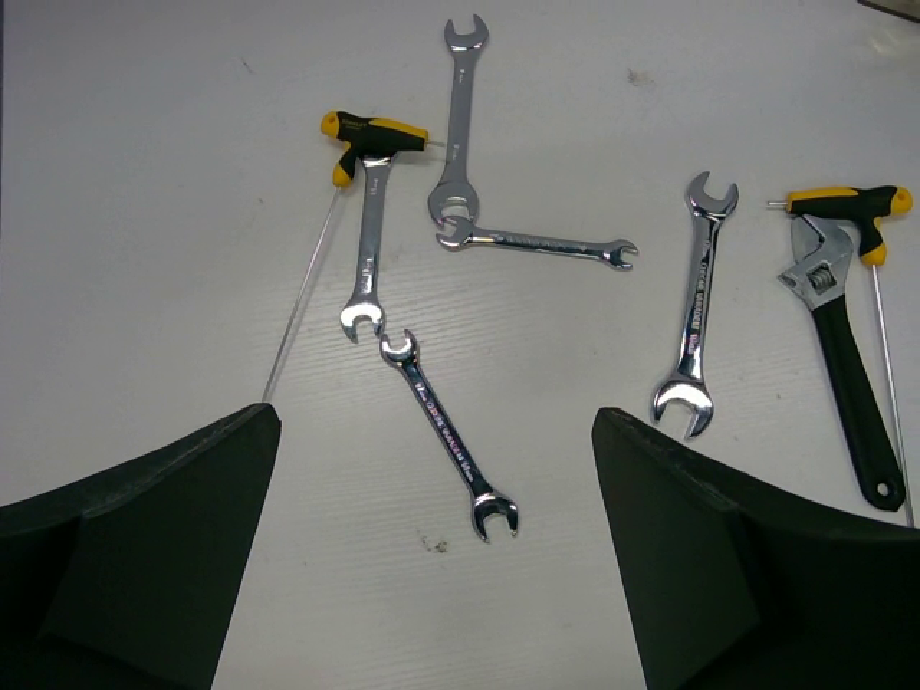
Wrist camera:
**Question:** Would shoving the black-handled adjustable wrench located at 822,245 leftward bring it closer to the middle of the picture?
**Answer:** Yes.

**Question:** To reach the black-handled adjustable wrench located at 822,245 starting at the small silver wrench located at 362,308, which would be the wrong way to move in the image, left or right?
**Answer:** Left.

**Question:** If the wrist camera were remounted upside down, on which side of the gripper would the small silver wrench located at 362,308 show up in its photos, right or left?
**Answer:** Right.

